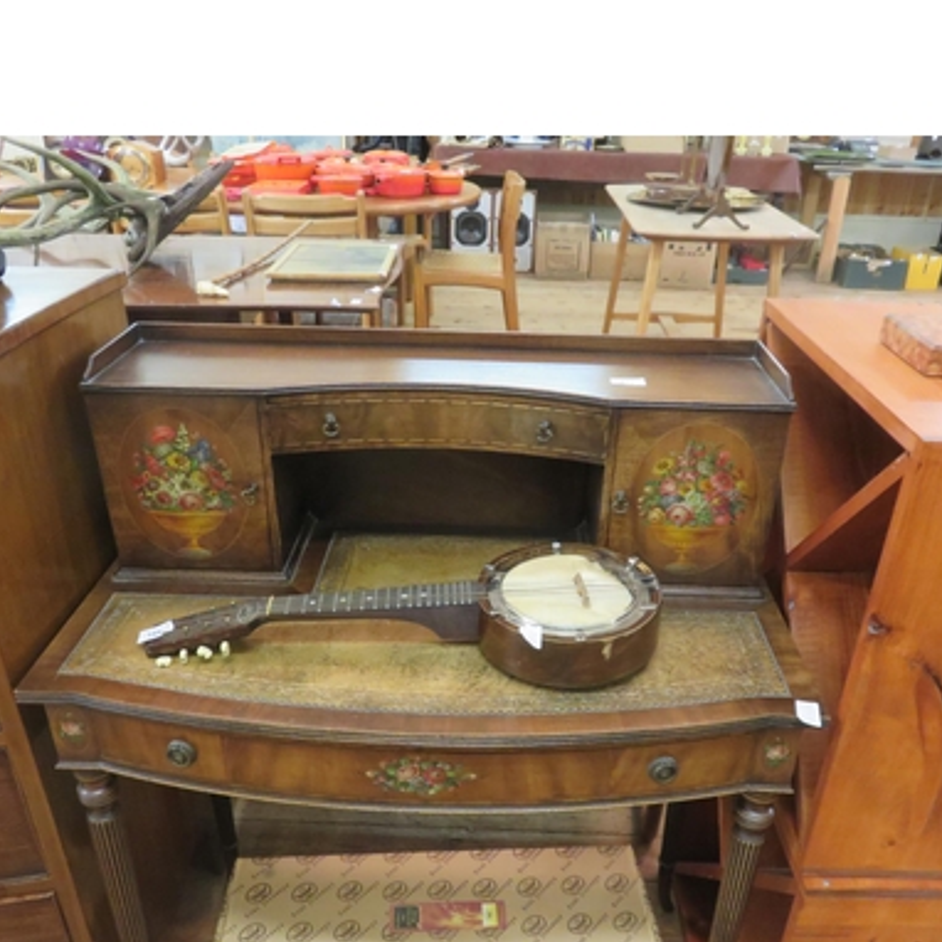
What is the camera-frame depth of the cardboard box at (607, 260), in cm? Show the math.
Edges: (590, 260), (647, 260)
True span parallel to the image plane ≈ 36.0 cm
Span in pixels = 647 - 590 = 57 px
Focal length ≈ 890 px
Distance from the camera = focal length · true span / span in pixels = 890 · 36.0 / 57 = 562.1 cm
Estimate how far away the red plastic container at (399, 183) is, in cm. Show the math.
Edges: (372, 182), (427, 182)
True span parallel to the image plane ≈ 21.2 cm
Span in pixels = 427 - 372 = 55 px
Distance from the camera = focal length · true span / span in pixels = 890 · 21.2 / 55 = 343.1 cm
